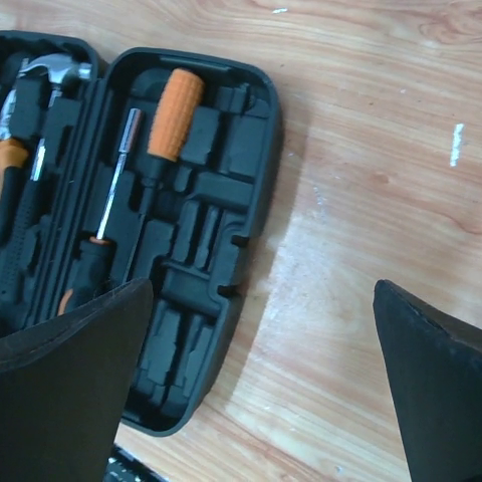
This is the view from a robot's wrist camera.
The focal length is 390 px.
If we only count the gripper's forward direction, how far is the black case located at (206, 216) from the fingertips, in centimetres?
About 10.2 centimetres
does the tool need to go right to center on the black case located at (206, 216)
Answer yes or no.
No
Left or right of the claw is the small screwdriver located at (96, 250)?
Left
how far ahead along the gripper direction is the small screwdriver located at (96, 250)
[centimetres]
About 9.5 centimetres
